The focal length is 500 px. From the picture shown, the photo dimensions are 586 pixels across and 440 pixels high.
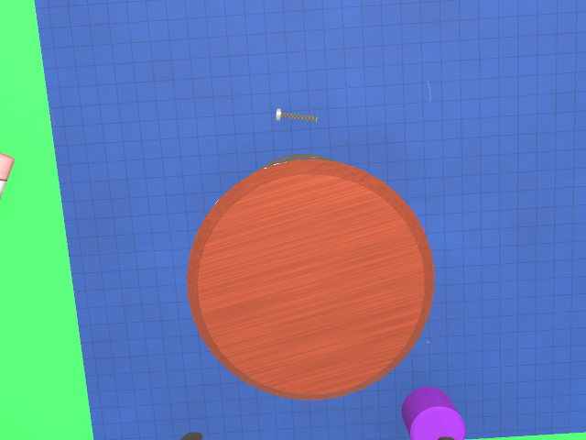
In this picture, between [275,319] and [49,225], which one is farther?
[49,225]

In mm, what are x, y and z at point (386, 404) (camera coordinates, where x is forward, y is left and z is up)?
(267, -51, -99)

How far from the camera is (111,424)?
269 mm

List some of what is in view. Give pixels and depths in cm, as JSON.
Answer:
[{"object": "can", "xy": [310, 279], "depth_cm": 14.4}, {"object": "cylinder", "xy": [431, 415], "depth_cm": 24.3}, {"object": "bolt", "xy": [293, 115], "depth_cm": 24.1}]

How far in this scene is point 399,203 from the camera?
5.62 inches

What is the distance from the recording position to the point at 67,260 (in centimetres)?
25.7

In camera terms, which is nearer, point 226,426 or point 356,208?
point 356,208

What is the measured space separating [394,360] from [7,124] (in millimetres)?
218

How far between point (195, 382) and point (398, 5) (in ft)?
0.71

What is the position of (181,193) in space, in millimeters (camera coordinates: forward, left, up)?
(250, 56, 13)

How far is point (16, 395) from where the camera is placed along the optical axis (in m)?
0.27

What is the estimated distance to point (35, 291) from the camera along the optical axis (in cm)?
25.9

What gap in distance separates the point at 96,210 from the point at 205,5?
11.4 cm

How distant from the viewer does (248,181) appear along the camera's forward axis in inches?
5.60

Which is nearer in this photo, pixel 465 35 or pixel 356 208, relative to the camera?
pixel 356 208

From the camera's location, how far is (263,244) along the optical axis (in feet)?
0.47

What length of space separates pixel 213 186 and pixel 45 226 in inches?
3.53

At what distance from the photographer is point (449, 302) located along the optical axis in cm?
25.9
